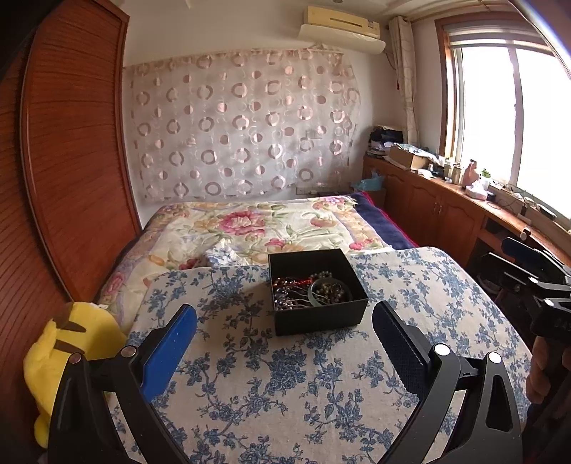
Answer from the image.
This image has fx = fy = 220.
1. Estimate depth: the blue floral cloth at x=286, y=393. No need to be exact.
22cm.
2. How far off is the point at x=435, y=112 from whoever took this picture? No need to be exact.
143cm.
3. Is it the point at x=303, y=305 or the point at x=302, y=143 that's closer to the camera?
The point at x=303, y=305.
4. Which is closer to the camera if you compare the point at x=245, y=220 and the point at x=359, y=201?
The point at x=245, y=220.
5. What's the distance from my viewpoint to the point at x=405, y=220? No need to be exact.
169cm.
